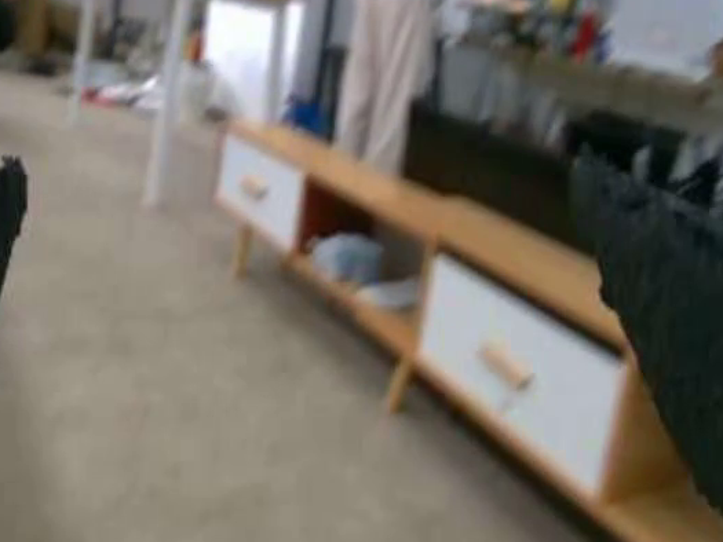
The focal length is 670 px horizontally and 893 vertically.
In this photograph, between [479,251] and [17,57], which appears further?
[17,57]

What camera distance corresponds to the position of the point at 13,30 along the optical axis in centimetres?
461.4

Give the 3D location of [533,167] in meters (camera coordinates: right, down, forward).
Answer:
(0.419, -0.199, 1.757)

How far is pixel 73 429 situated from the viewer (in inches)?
50.46

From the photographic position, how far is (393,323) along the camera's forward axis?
169.9cm

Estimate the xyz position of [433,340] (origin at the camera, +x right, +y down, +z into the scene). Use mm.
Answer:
(153, 114, 1585)

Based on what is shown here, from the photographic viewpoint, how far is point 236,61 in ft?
14.69

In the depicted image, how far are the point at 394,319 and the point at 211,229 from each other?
3.621 ft

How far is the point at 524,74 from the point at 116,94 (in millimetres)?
2605

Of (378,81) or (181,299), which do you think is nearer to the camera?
(181,299)

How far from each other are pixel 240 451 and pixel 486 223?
753 millimetres

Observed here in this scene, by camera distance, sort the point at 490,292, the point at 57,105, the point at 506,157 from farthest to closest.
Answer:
the point at 57,105 > the point at 506,157 > the point at 490,292

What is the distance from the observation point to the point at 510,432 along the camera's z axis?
140.3 centimetres

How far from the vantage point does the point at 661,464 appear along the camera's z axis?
1346 mm

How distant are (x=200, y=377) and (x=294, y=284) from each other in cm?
74.3

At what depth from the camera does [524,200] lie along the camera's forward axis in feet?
5.83

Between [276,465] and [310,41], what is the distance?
2907 millimetres

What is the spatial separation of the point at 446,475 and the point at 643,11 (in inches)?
64.28

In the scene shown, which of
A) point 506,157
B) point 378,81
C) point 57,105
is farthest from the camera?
point 57,105

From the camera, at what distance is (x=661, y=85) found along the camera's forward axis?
99.01 inches

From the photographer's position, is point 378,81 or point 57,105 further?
point 57,105

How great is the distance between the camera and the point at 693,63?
245.7cm

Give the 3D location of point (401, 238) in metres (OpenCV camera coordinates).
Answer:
(0.103, -0.071, 1.914)
